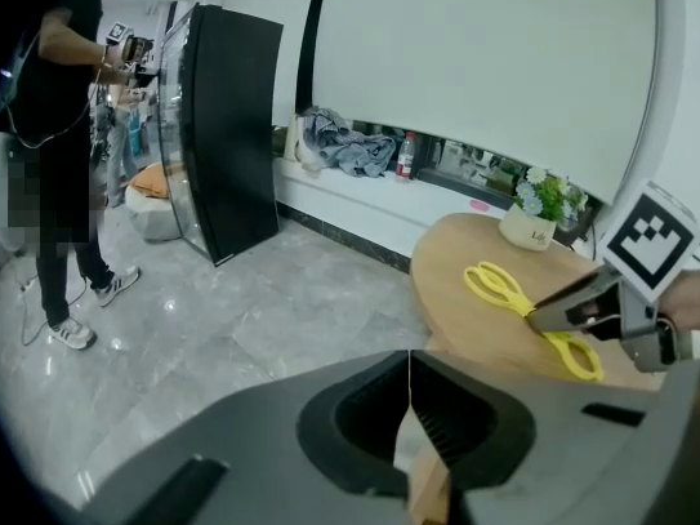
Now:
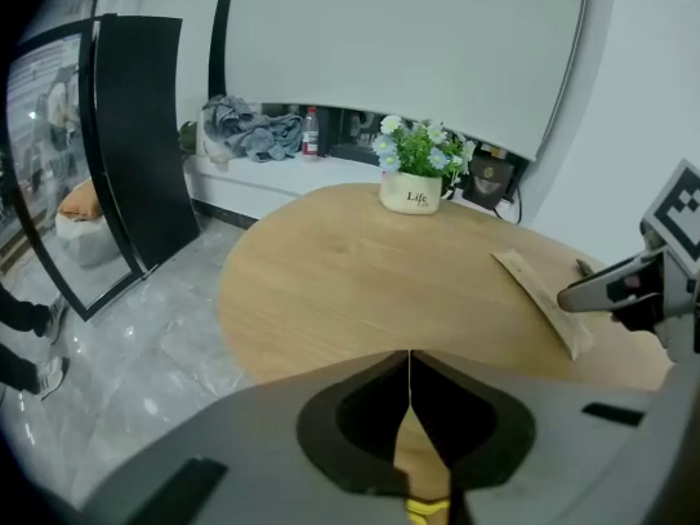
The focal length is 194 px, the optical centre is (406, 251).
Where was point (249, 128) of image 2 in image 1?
[346, 142]
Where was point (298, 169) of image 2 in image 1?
[388, 188]
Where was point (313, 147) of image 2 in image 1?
[407, 170]
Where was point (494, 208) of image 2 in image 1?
[570, 245]
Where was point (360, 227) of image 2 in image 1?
[503, 258]
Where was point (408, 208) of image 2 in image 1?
[526, 243]
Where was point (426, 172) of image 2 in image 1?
[550, 216]
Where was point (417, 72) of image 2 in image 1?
[512, 113]
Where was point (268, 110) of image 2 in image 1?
[358, 127]
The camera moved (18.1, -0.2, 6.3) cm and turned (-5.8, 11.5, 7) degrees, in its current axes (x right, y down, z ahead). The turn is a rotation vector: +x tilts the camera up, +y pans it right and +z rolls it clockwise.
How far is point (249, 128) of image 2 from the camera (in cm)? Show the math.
In image 1: (346, 142)
Lens distortion: too large to triangulate
Depth by eye ≈ 62.0 cm
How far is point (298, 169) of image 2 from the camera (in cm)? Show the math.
In image 1: (388, 188)
Lens distortion: too large to triangulate
Depth by eye ≈ 68.8 cm
